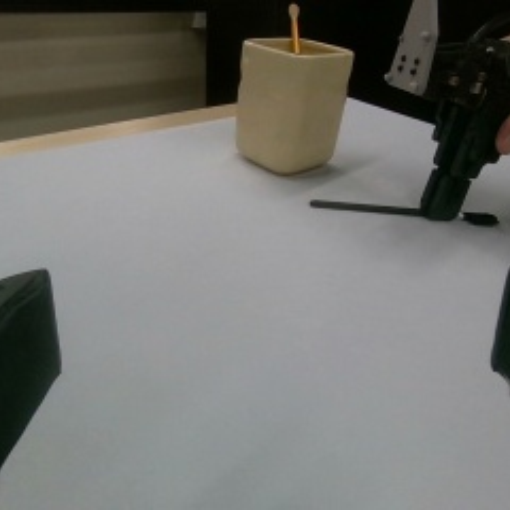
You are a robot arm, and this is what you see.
the cup at 294,88 broader than 5 centimeters
Return a boolean.
Answer:
True
Say the depth of the cup at 294,88. Answer in cm. Digits only.
Answer:
39.2
